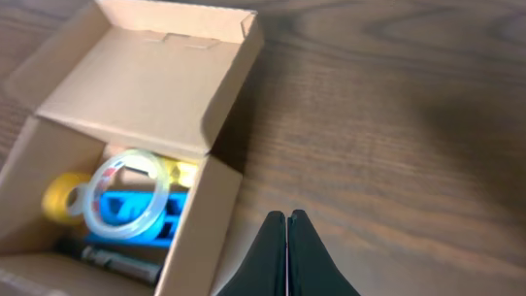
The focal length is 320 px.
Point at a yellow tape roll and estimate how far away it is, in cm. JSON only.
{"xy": [57, 203], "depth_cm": 31.7}
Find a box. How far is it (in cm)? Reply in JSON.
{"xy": [130, 82], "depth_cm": 31.3}
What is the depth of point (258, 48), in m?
0.317
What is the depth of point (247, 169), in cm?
34.9
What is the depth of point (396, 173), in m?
0.319
